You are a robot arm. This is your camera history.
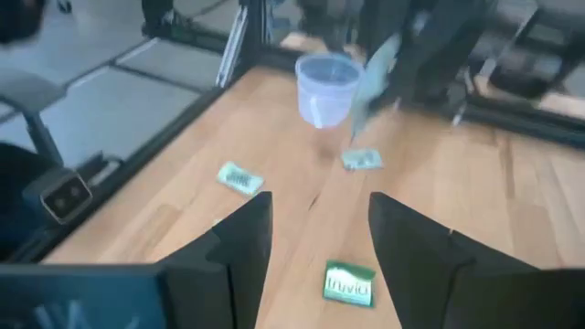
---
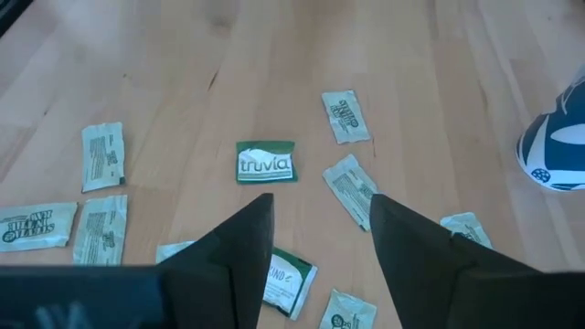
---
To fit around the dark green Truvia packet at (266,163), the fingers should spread 5 cm.
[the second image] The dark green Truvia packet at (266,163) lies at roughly 26 cm from the camera.
